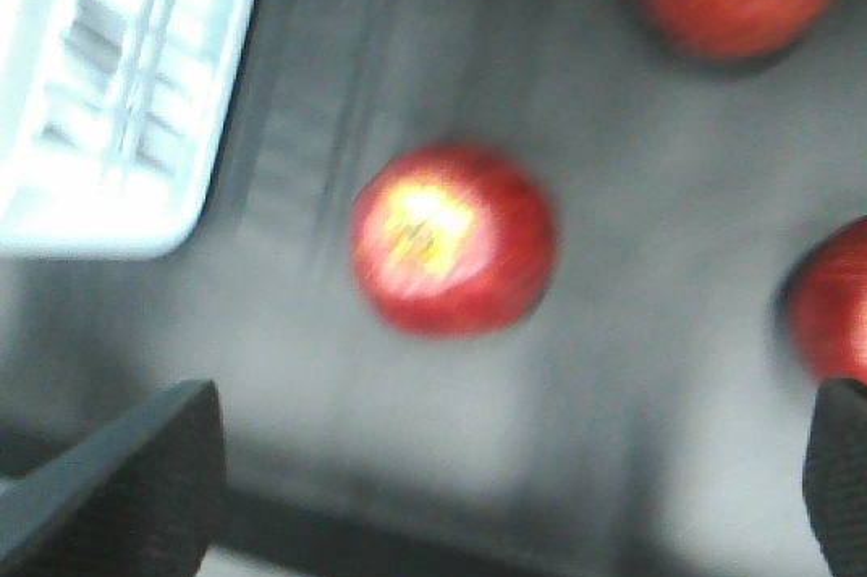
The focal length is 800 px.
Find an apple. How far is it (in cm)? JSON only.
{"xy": [455, 238], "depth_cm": 25.0}
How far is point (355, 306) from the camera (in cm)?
33.4
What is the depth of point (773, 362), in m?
0.308
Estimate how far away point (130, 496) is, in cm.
9.3
